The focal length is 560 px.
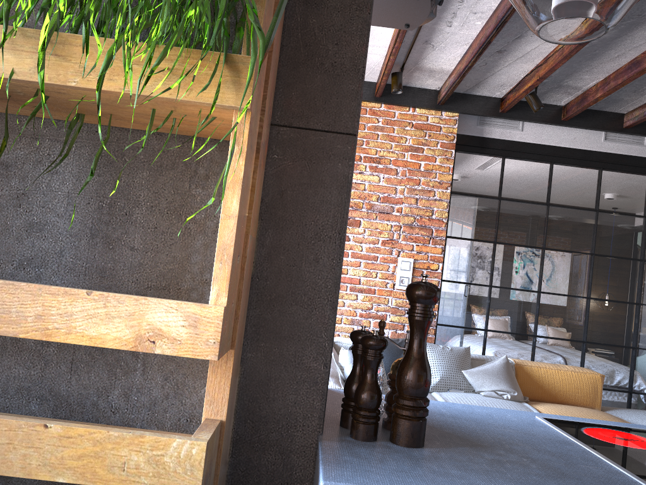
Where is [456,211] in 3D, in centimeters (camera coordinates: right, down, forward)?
(114, -29, 479)

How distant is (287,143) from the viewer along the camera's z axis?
3.09 ft

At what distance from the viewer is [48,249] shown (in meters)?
0.92

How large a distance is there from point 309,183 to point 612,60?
3.51m

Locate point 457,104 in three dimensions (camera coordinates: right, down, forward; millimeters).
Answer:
(1098, -1159, 4582)

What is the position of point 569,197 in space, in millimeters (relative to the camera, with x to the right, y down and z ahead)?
(2126, -414, 4816)

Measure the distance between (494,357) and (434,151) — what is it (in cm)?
170

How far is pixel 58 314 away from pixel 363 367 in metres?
0.51

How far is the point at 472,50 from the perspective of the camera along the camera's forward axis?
142 inches

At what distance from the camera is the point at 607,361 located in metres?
4.75

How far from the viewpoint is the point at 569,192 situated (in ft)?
15.8

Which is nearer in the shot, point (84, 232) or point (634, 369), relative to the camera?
point (84, 232)

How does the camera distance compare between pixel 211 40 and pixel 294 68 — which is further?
pixel 294 68

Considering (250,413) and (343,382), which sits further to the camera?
(343,382)

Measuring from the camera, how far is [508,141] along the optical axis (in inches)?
189

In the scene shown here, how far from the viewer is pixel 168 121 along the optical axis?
33.5 inches

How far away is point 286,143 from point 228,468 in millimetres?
544

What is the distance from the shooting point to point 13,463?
2.29 ft

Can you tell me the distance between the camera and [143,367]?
916 millimetres

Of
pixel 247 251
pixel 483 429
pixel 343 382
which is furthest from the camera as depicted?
pixel 343 382

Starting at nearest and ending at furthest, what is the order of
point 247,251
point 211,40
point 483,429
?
1. point 211,40
2. point 247,251
3. point 483,429

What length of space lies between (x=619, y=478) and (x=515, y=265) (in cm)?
408

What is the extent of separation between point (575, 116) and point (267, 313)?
4424 millimetres
